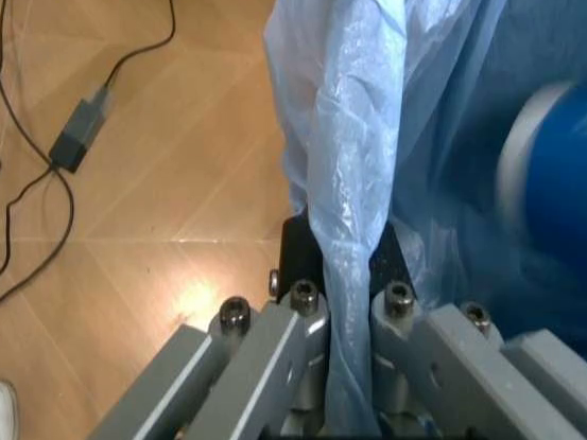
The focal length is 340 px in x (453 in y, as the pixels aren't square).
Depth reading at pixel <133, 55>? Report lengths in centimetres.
Approx. 89.0cm
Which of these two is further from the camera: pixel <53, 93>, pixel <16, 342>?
Pixel <53, 93>
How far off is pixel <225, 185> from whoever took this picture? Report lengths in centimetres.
Approx. 84.9cm
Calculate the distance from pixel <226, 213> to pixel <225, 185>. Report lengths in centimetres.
Approx. 5.5cm
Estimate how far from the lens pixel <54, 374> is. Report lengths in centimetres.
Approx. 71.8cm
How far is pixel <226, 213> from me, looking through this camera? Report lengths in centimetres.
Approx. 83.5cm
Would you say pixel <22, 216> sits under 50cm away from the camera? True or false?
False
